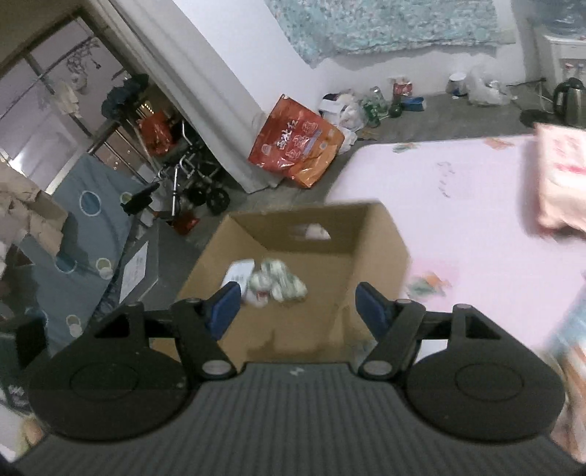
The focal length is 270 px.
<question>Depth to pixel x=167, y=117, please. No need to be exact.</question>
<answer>Depth: 202 centimeters.</answer>
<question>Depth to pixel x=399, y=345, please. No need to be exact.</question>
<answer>Depth: 7 centimeters.</answer>
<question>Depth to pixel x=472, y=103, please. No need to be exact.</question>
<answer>Depth: 108 centimeters.</answer>
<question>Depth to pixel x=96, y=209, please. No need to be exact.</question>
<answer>Depth: 203 centimeters.</answer>
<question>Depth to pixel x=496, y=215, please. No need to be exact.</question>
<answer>Depth: 31 centimeters.</answer>
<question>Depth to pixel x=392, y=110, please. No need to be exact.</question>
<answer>Depth: 140 centimeters.</answer>
